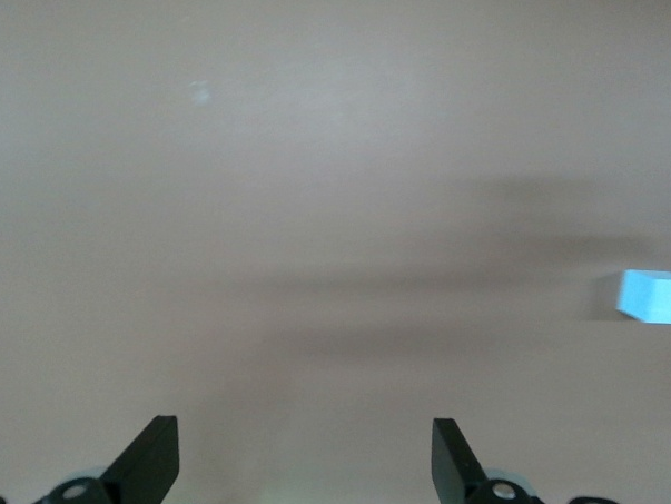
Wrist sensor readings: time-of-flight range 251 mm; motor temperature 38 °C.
Along the viewing direction, how far away is the blue block @ (653, 297)? Round it. 55 centimeters
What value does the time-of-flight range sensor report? 251 mm
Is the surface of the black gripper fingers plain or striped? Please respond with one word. Plain
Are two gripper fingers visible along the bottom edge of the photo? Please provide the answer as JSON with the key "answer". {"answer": "yes"}
Give me the depth of the spot at pixel (155, 324). Round it. 64 centimeters
How far from the camera would you say the spot at pixel (506, 43) is? Round it. 55 centimeters
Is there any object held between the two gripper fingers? No, the space between the two gripper fingers is empty.
